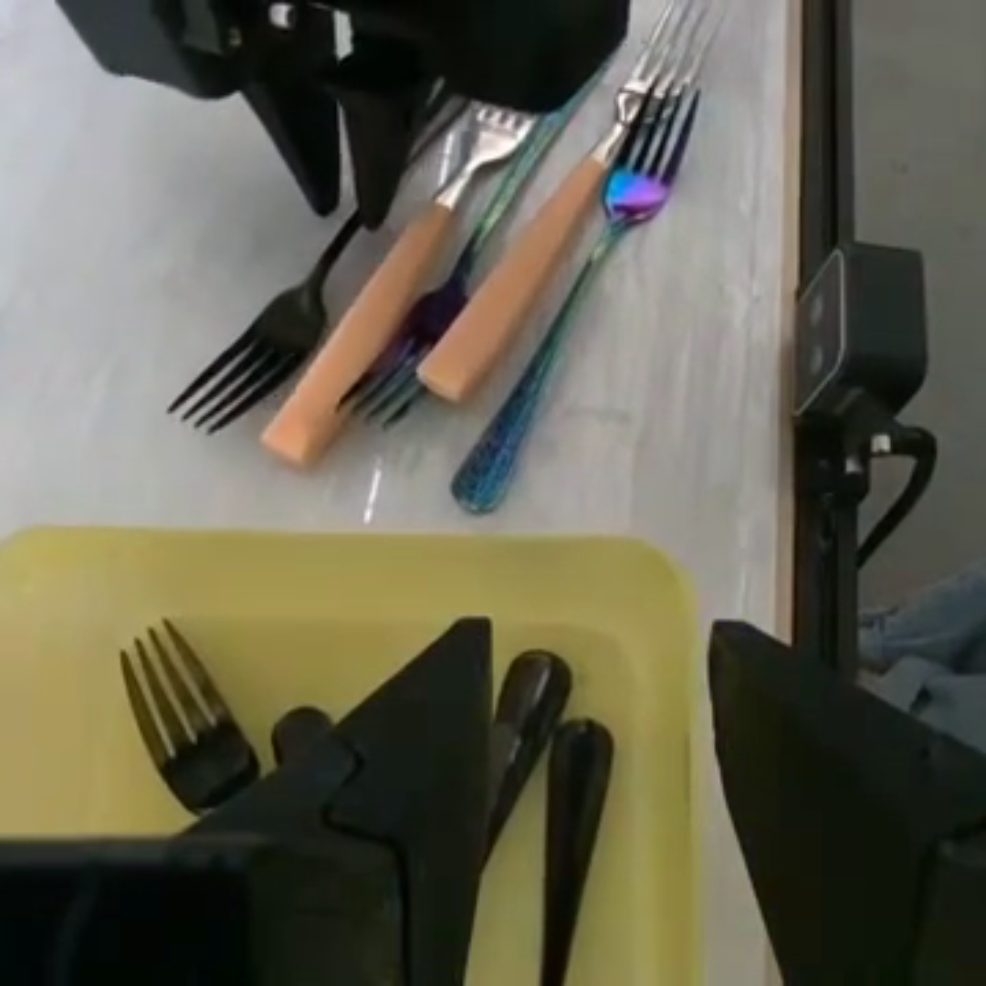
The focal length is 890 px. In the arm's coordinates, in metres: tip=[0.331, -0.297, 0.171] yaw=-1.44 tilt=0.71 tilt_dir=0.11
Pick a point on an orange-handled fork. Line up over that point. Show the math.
Orange-handled fork: pixel (494, 316)
Where the gripper would land: (547, 762)
Gap right in the picture ~ -0.018 m
Gap up in the picture ~ 0.147 m
Picture right, in the arm's axes = (cos(yaw), sin(yaw)) = (cos(-1.44), sin(-1.44)) = (0.130, -0.991)
Picture up, in the arm's axes = (-sin(yaw), cos(yaw)) = (0.991, 0.130)
Move = gap right * picture right + gap up * picture up = -0.018 * (0.130, -0.991) + 0.147 * (0.991, 0.130) = (0.143, 0.037) m
Target = tip + move = (0.331, -0.297) + (0.143, 0.037) = (0.474, -0.260) m
Distance to move = sqrt(0.143**2 + 0.037**2) = 0.148 m
Lined up to begin with (within 0.02 m)? 0.148 >= 0.02, so no
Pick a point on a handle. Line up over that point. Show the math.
Handle: pixel (305, 425)
Where the gripper would land: (547, 762)
Gap right in the picture ~ -0.080 m
Gap up in the picture ~ 0.106 m
Picture right, in the arm's axes = (cos(yaw), sin(yaw)) = (cos(-1.44), sin(-1.44)) = (0.130, -0.991)
Picture up, in the arm's axes = (-sin(yaw), cos(yaw)) = (0.991, 0.130)
Move = gap right * picture right + gap up * picture up = -0.080 * (0.130, -0.991) + 0.106 * (0.991, 0.130) = (0.095, 0.093) m
Target = tip + move = (0.331, -0.297) + (0.095, 0.093) = (0.426, -0.204) m
Distance to move = sqrt(0.095**2 + 0.093**2) = 0.133 m
Lined up to begin with (within 0.02 m)? 0.133 >= 0.02, so no
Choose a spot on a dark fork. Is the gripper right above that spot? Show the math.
Dark fork: pixel (201, 751)
Where the gripper would land: (547, 762)
Gap right in the picture ~ -0.102 m
Gap up in the picture ~ 0.001 m
Picture right, in the arm's axes = (cos(yaw), sin(yaw)) = (cos(-1.44), sin(-1.44)) = (0.130, -0.991)
Picture up, in the arm's axes = (-sin(yaw), cos(yaw)) = (0.991, 0.130)
Move = gap right * picture right + gap up * picture up = -0.102 * (0.130, -0.991) + 0.001 * (0.991, 0.130) = (-0.012, 0.101) m
Target = tip + move = (0.331, -0.297) + (-0.012, 0.101) = (0.319, -0.196) m
Distance to move = sqrt((-0.012)**2 + 0.101**2) = 0.102 m
Lined up (within 0.02 m)? 0.102 >= 0.02, so no
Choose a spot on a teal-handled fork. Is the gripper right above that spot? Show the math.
Teal-handled fork: pixel (653, 152)
Where the gripper would land: (547, 762)
Gap right in the picture ~ 0.041 m
Gap up in the picture ~ 0.221 m
Picture right, in the arm's axes = (cos(yaw), sin(yaw)) = (cos(-1.44), sin(-1.44)) = (0.130, -0.991)
Picture up, in the arm's axes = (-sin(yaw), cos(yaw)) = (0.991, 0.130)
Move = gap right * picture right + gap up * picture up = 0.041 * (0.130, -0.991) + 0.221 * (0.991, 0.130) = (0.224, -0.012) m
Target = tip + move = (0.331, -0.297) + (0.224, -0.012) = (0.555, -0.309) m
Distance to move = sqrt(0.224**2 + (-0.012)**2) = 0.224 m
Lined up (within 0.02 m)? 0.224 >= 0.02, so no
